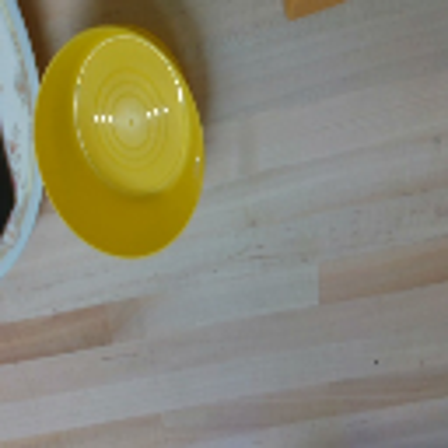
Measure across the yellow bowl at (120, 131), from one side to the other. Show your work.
Real size ≈ 11.2 cm
Edge pixels: (36, 143), (201, 143)
Size in the image = 201 − 36 = 165 px
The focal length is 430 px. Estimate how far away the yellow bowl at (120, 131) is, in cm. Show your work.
Depth = focal length × real size ÷ size in the image = 430 × 11.2 ÷ 165 = 29.2 cm
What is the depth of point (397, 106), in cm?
32.2
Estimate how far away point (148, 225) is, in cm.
32.5
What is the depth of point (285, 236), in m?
0.361
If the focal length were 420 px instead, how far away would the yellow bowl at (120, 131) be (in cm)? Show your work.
Depth = focal length × real size ÷ size in the image = 420 × 11.2 ÷ 165 = 28.5 cm
